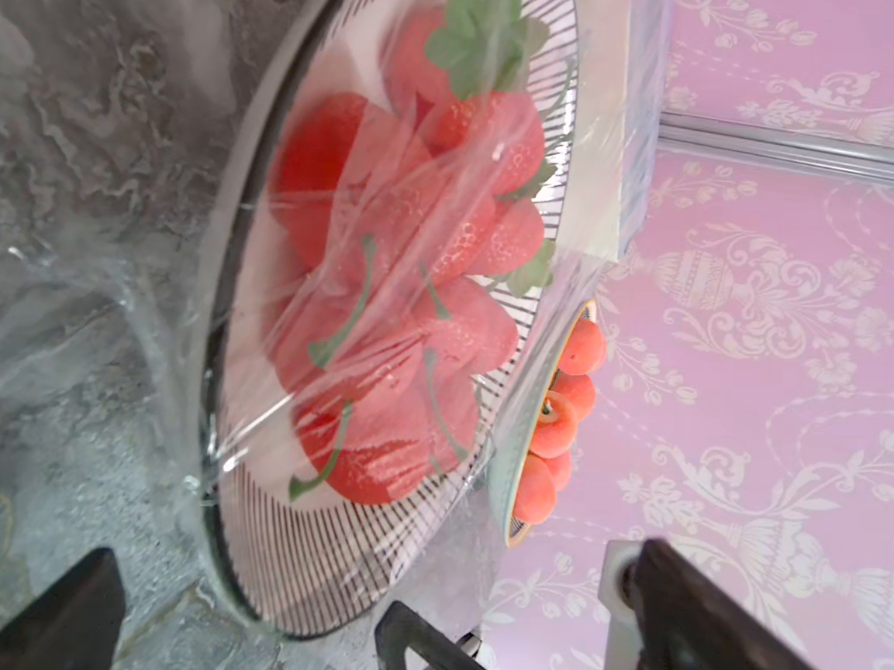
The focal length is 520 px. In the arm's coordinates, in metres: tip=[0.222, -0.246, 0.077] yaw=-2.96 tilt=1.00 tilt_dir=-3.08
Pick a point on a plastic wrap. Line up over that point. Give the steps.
Plastic wrap: at (400, 267)
Spot straight below the gripper: (155, 415)
Gap right in the picture ≈ 0.047 m
Gap up in the picture ≈ 0.027 m
Picture right, in the arm's axes = (cos(yaw), sin(yaw)) = (cos(-2.96), sin(-2.96)) = (-0.984, -0.181)
Picture up, in the arm's axes = (-sin(yaw), cos(yaw)) = (0.181, -0.984)
Move = gap right × picture right + gap up × picture up = 0.047 × (-0.984, -0.181) + 0.027 × (0.181, -0.984) = (-0.041, -0.035) m
Target = tip + move = (0.222, -0.246) + (-0.041, -0.035) = (0.181, -0.281) m
Length of the move = √((-0.041)² + (-0.035)²) = 0.054 m
Already lined up (within 0.02 m)? 0.054 ≥ 0.02, so no
